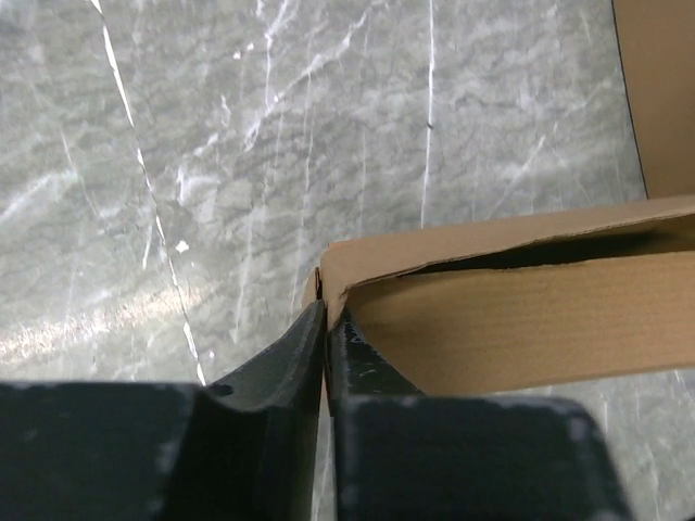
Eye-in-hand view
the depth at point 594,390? I'd estimate 26.9 centimeters.
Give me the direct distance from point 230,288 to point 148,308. The distance is about 4.4 centimeters.
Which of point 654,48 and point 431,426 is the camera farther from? Point 654,48 is farther.
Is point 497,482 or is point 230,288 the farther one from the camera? Looks like point 230,288.
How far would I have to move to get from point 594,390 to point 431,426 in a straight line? Somewhere around 29.1 centimeters.
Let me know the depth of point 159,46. Estimated at 24.9 centimeters.
